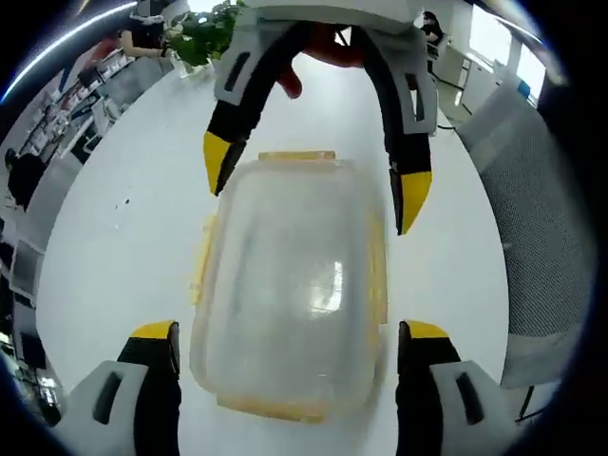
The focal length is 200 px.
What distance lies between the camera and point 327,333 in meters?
0.15

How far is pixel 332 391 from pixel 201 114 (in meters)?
0.50

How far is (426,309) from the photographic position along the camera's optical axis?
0.15 m

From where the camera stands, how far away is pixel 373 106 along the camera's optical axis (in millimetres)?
299

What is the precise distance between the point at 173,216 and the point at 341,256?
21.4 centimetres

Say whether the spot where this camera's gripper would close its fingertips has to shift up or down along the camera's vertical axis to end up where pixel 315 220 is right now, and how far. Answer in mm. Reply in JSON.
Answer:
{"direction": "up", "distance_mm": 60}

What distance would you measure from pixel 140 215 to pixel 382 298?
13.42 inches

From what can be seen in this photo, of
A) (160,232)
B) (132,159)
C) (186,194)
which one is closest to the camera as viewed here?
(160,232)

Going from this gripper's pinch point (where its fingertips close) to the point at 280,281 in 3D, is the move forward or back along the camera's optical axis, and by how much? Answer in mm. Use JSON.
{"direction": "forward", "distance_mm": 53}

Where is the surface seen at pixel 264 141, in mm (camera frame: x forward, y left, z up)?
(271, 48, 129)

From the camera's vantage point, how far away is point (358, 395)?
0.407 ft

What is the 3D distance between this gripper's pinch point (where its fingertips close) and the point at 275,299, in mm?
49

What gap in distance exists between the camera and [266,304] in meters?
0.17

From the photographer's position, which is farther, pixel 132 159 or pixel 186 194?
pixel 132 159

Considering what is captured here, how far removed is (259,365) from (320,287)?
90 millimetres

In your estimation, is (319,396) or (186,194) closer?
(319,396)

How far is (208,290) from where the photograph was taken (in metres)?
0.18

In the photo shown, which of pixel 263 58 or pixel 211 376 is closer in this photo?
pixel 263 58

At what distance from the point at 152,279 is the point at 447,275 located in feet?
1.10

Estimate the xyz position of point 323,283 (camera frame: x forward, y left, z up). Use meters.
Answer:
(0.173, -0.023, -0.047)

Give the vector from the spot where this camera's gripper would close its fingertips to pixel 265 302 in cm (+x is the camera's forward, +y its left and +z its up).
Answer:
(4.5, 2.6, -1.4)

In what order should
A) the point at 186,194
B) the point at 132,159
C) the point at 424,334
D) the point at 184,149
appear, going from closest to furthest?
the point at 424,334, the point at 186,194, the point at 184,149, the point at 132,159

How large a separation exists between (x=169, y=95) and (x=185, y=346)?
76.0 cm

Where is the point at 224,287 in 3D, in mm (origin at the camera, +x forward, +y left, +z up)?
(181, 71, -56)

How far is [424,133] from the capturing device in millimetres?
87

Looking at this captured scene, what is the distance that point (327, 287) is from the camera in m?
0.17

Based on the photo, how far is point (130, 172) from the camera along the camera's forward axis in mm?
301
